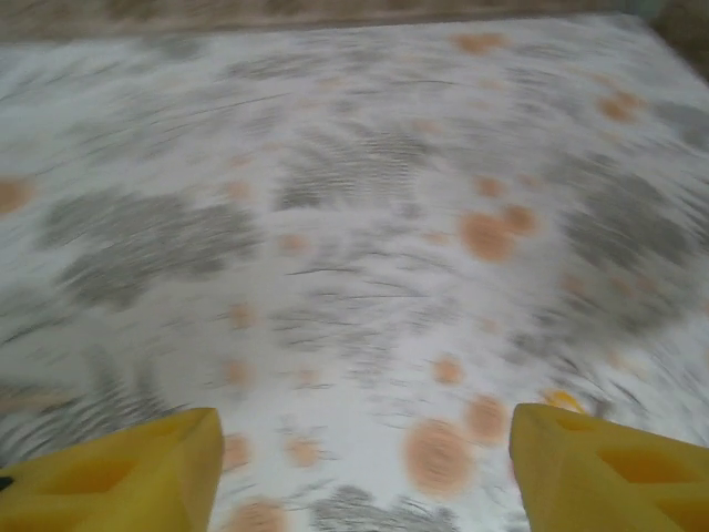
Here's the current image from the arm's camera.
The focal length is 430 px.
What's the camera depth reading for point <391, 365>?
around 27.2 cm
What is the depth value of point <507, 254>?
around 34.1 cm
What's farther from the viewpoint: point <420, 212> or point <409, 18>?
point <409, 18>
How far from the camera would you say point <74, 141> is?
around 29.9 cm
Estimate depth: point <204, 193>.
around 30.2 cm
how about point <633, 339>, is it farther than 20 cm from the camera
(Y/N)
Y
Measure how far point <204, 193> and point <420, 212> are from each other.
around 16.2 cm
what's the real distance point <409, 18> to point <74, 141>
around 38.0 cm
